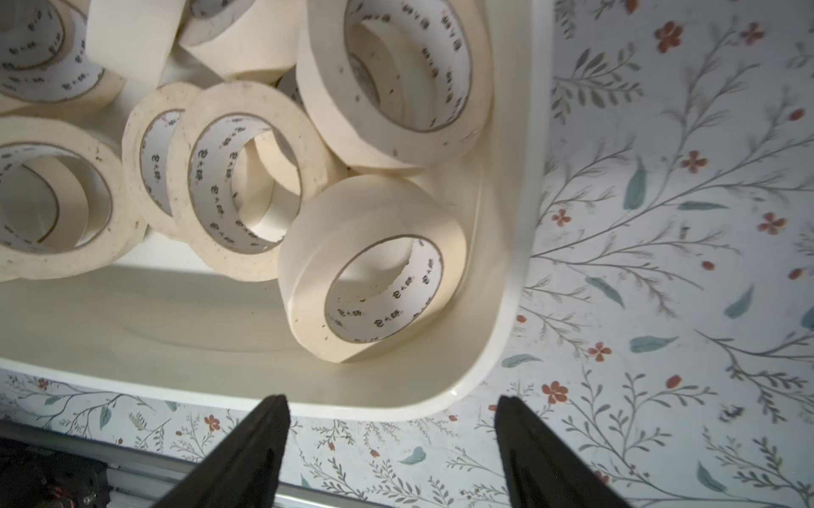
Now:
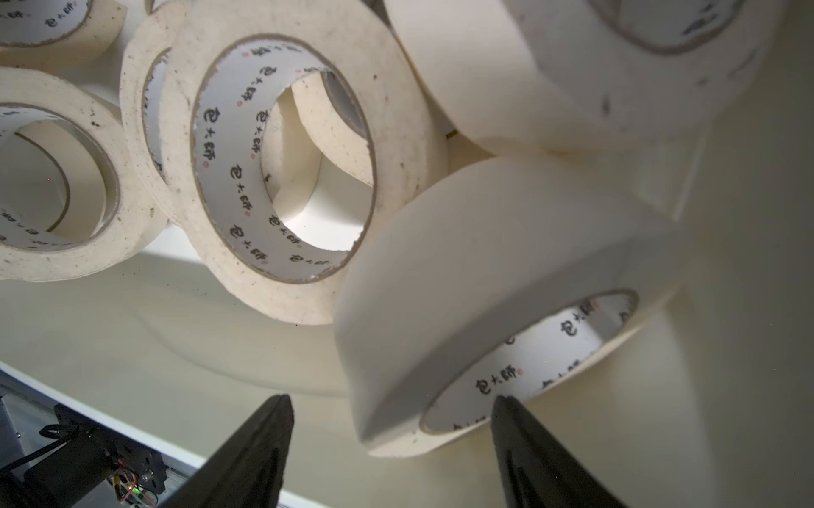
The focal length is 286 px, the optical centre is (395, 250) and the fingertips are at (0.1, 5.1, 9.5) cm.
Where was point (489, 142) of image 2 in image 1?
[359, 168]
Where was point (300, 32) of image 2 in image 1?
[260, 113]
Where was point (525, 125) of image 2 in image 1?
[369, 160]
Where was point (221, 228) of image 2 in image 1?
[205, 223]
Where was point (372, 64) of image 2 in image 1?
[298, 130]
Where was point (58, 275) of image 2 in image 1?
[53, 274]
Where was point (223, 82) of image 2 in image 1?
[212, 135]
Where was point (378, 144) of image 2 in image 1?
[302, 169]
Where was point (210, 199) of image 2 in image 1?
[197, 204]
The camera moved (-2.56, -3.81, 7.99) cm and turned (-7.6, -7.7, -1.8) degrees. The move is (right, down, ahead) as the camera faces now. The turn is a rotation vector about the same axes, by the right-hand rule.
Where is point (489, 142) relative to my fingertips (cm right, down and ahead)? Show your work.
In image 1: (359, 168)
Lens distortion: small
Corrected for the turn = (359, 168) rotated by (7.6, 7.7, 1.8) degrees = (400, 125)
Shift in x = 400 - 489 = -89 px
Pixels from centre = 400 - 395 = 5 px
Depth = (focal length * move right - pixels from centre * move ahead) / shift = (286 * (-2.56) - 5 * 7.99) / (-89) = (-732.16 - 39.95) / (-89) = -772.11 / (-89) = 8.7 cm
Right of the camera ≈ 2.8 cm
Down from the camera ≈ -3.1 cm
Offset = (right, down, depth) - fingertips = (2.8, -3.1, 8.7) - (0.1, 5.1, 9.5) = (2.7, -8.2, -0.8) cm
Would closing now pinch that exact spot? no
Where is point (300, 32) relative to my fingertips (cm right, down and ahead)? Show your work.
In image 1: (260, 113)
Lens distortion: small, but non-square pixels can throw off triangulation
Estimated depth ≈ 9.3 cm
Right of the camera ≈ -3.1 cm
Down from the camera ≈ -6.6 cm
Offset = (right, down, depth) - fingertips = (-3.1, -6.6, 9.3) - (0.1, 5.1, 9.5) = (-3.2, -11.7, -0.2) cm
Would closing now pinch that exact spot? no
